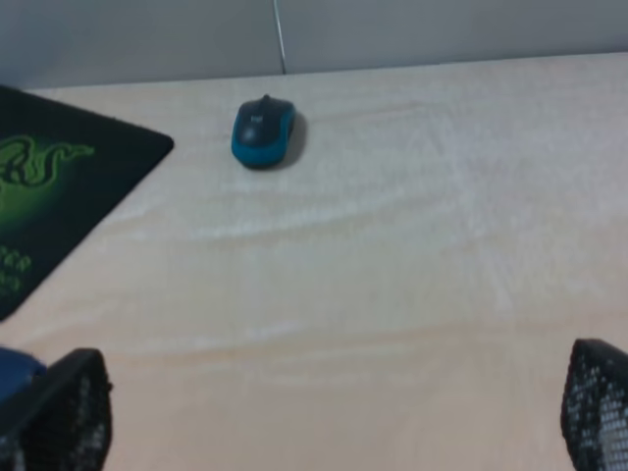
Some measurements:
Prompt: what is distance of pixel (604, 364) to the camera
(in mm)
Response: Around 106 mm.

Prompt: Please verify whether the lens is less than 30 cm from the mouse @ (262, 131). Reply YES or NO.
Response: NO

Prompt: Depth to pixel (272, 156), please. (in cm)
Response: The depth is 55.5 cm.

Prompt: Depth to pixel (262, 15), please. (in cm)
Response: Looks like 63.0 cm.

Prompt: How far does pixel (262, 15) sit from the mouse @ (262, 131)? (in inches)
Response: Around 6.3 in.

